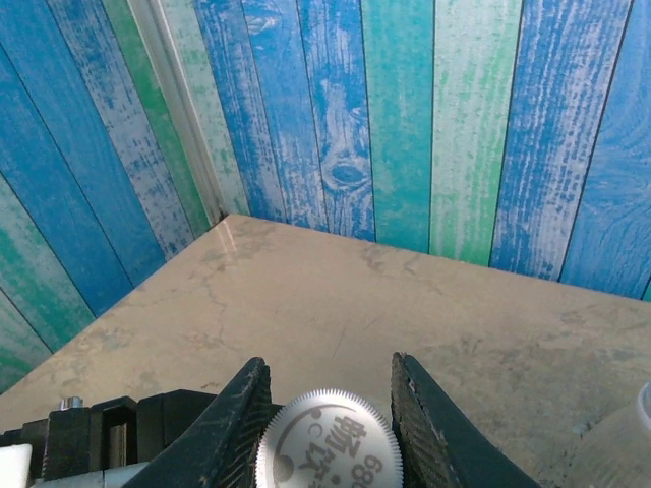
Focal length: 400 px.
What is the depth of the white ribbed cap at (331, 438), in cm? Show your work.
Actual span ≈ 2.6 cm
Edge pixels: (262, 438), (395, 438)
Span in pixels = 395 - 262 = 133 px
Distance = focal length * actual span / span in pixels = 400 * 2.6 / 133 = 7.8 cm
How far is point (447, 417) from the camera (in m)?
0.064
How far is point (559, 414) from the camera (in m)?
0.398
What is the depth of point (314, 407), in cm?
8.1
